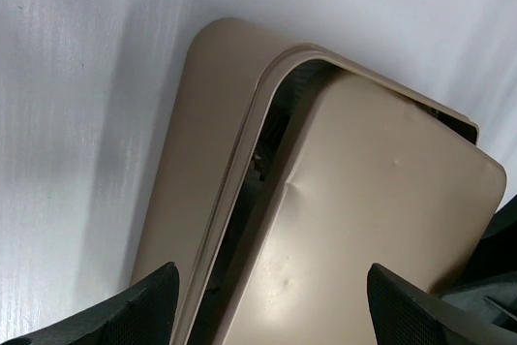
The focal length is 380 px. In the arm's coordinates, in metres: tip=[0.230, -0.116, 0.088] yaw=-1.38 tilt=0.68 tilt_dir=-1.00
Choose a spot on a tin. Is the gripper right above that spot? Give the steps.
Tin: at (198, 136)
Spot straight below the gripper: (252, 253)
Offset right in the image ≈ 0.001 m
Offset up in the image ≈ 0.038 m
Image right, in the arm's axes = (cos(yaw), sin(yaw)) = (cos(-1.38), sin(-1.38)) = (0.190, -0.982)
Image up, in the arm's axes = (-sin(yaw), cos(yaw)) = (0.982, 0.190)
Move = offset right × image right + offset up × image up = 0.001 × (0.190, -0.982) + 0.038 × (0.982, 0.190) = (0.038, 0.006) m
New position = tip + move = (0.230, -0.116) + (0.038, 0.006) = (0.268, -0.110) m
Distance to move = √(0.038² + 0.006²) = 0.038 m
Lined up (within 0.02 m)? 0.038 ≥ 0.02, so no
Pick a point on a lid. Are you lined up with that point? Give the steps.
Lid: at (357, 243)
Spot straight below the gripper: (252, 253)
Offset right in the image ≈ 0.059 m
Offset up in the image ≈ -0.018 m (measured in the arm's xy plane; from this camera angle, the point appears above the landing spot)
Image right, in the arm's axes = (cos(yaw), sin(yaw)) = (cos(-1.38), sin(-1.38)) = (0.190, -0.982)
Image up, in the arm's axes = (-sin(yaw), cos(yaw)) = (0.982, 0.190)
Move = offset right × image right + offset up × image up = 0.059 × (0.190, -0.982) + (-0.018) × (0.982, 0.190) = (-0.006, -0.061) m
New position = tip + move = (0.230, -0.116) + (-0.006, -0.061) = (0.224, -0.177) m
Distance to move = √((-0.006)² + (-0.061)²) = 0.061 m
Lined up (within 0.02 m)? 0.061 ≥ 0.02, so no
